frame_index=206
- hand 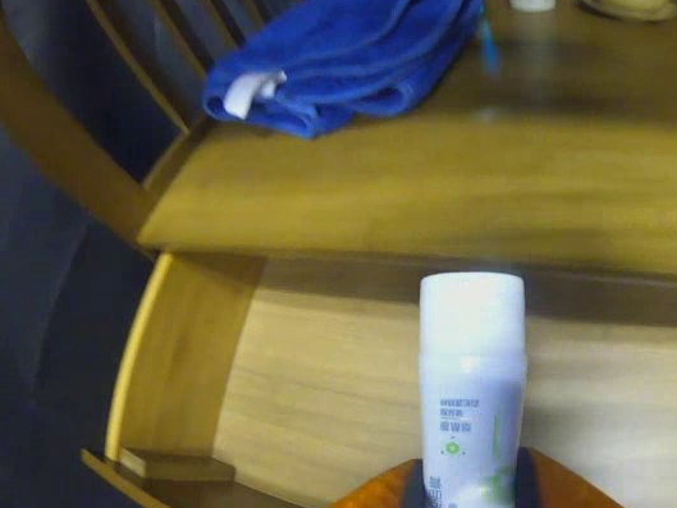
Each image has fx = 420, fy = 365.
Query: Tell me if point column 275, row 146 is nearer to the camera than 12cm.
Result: Nope
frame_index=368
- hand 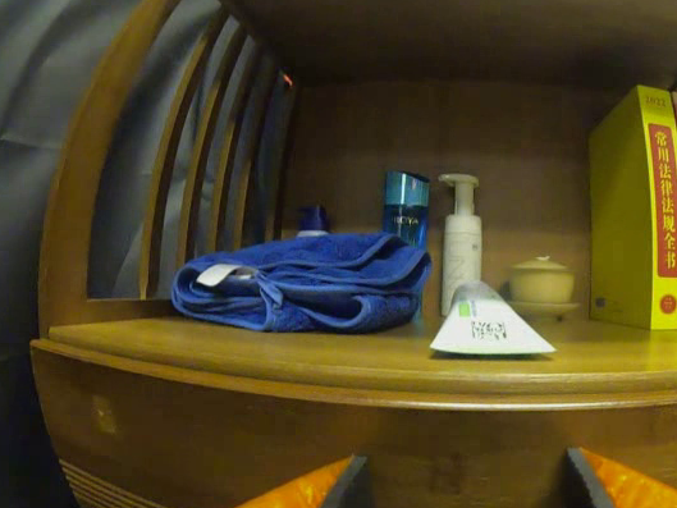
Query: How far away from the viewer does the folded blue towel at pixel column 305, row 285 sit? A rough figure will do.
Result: Approx. 28cm
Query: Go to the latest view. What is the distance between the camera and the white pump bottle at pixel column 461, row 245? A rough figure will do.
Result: Approx. 46cm
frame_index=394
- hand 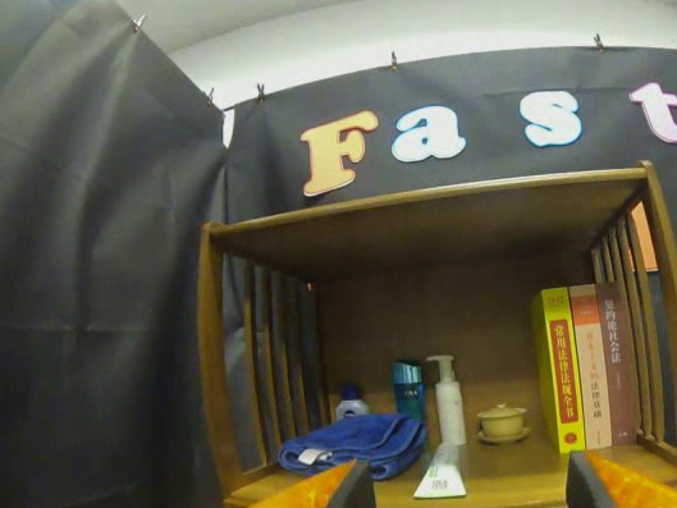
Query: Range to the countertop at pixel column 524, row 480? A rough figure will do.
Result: Approx. 40cm
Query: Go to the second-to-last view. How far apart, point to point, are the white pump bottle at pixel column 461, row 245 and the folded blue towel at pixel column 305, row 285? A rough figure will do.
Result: Approx. 24cm
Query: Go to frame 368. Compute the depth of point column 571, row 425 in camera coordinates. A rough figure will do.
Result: Approx. 12cm
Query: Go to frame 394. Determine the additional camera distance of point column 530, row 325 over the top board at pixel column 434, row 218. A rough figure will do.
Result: Approx. 16cm
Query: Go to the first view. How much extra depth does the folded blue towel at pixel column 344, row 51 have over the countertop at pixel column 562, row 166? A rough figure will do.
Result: Approx. 4cm
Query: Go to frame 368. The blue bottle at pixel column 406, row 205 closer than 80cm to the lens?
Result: Yep
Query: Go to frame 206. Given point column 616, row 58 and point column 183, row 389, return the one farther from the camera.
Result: Point column 183, row 389
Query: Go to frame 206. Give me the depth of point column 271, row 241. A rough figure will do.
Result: Approx. 22cm
